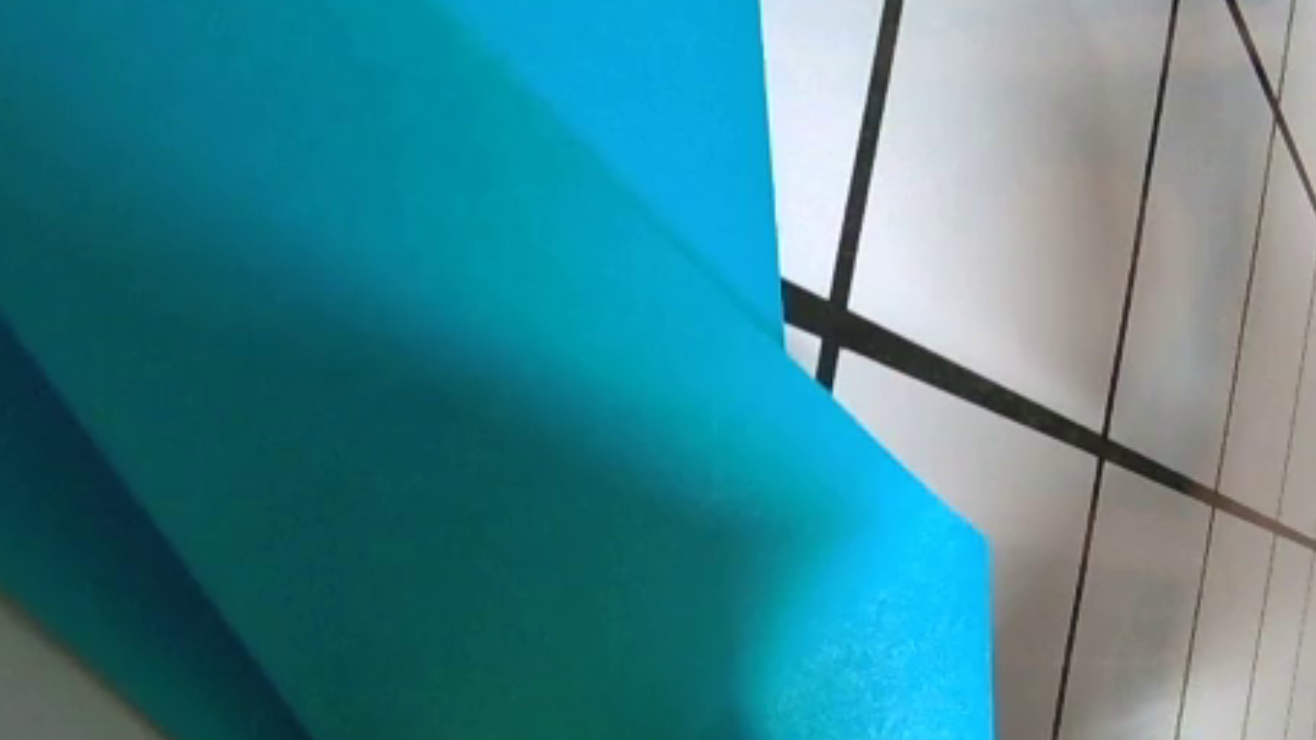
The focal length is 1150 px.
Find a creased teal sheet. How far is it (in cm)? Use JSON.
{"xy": [493, 469], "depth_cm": 7.3}
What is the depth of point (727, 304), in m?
0.085
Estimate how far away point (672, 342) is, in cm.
8.2
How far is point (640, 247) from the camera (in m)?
0.079
